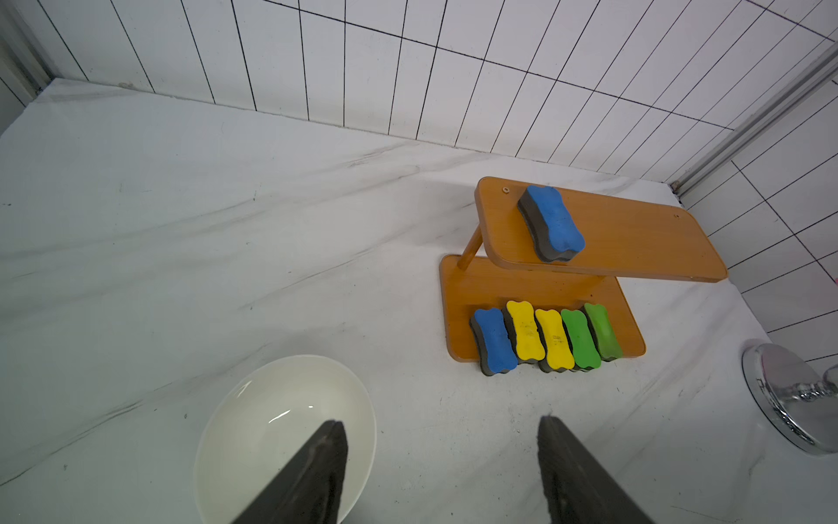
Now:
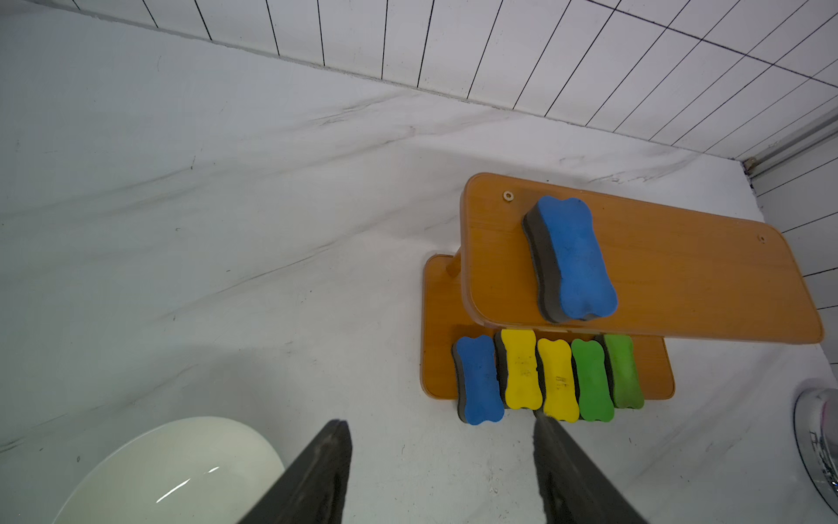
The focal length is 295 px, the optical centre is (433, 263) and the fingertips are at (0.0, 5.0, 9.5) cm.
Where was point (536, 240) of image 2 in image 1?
[528, 213]
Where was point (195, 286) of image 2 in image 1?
[265, 284]
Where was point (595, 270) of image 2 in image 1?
[569, 225]
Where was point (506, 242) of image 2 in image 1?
[509, 217]
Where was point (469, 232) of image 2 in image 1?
[485, 211]
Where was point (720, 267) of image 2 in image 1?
[650, 232]
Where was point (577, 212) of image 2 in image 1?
[552, 193]
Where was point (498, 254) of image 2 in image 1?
[505, 223]
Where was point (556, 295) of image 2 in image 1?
[547, 240]
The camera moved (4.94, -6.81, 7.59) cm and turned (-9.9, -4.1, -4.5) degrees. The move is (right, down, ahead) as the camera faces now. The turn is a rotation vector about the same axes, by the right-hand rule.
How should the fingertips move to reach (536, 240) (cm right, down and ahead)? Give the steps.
Match in image 1: (528, 213)
Lens distortion: small
Without the rotation = (528, 213) rotated by (9.9, 4.1, 4.5) degrees = (563, 165)
Shift in y = 165 − 240 = -75 px
Pixels from centre = 165 − 263 = -98 px
Depth = (focal length × move down − pixels from centre × move ahead) / shift = (295 × (-6.81) − (-98) × 7.59) / (-75) = (-2008.95 − (-743.82)) / (-75) = -1265.13 / (-75) = 16.9 cm
Right of the camera = (x − centre x) × depth / focal length = (536 − 433) × 16.9 / 295 = 5.9 cm
Down from the camera = (y − centre y) × depth / focal length = (240 − 263) × 16.9 / 295 = -1.3 cm
From the fingertips = (right, down, depth) − fingertips = (5.9, -1.3, 16.9) − (0.0, 5.0, 9.5) = (5.9, -6.3, 7.4) cm
Between the fingers? no
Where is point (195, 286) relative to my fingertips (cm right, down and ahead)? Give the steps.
Match in image 1: (265, 284)
Lens distortion: small
Without the rotation = (265, 284) rotated by (9.9, 4.1, 4.5) degrees = (292, 221)
Shift in x = 292 − 195 = 97 px
Pixels from centre = 292 − 433 = -141 px
Depth = (focal length × move right − pixels from centre × move ahead) / shift = (295 × 4.94 − (-141) × 7.59) / 97 = (1457.3 − (-1070.19)) / 97 = 2527.49 / 97 = 26.1 cm
Right of the camera ≈ -21.2 cm
Down from the camera ≈ 1.9 cm
From the fingertips = (right, down, depth) − fingertips = (-21.2, 1.9, 26.1) − (0.0, 5.0, 9.5) = (-21.2, -3.1, 16.6) cm
Between the fingers? no
